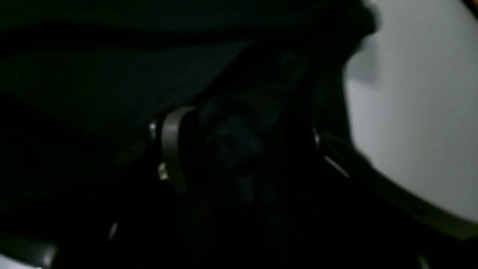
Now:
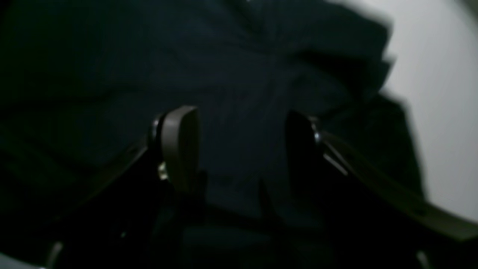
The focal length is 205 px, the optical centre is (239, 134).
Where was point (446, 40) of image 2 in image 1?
out of view
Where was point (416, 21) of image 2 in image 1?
out of view
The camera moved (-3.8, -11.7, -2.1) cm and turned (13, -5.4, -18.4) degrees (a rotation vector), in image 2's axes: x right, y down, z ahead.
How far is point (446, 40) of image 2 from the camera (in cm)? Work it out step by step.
In image 1: out of view, so can't triangulate
Estimated depth ≈ 33.8 cm
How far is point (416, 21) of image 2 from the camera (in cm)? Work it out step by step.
In image 1: out of view, so can't triangulate
Estimated depth ≈ 33.7 cm
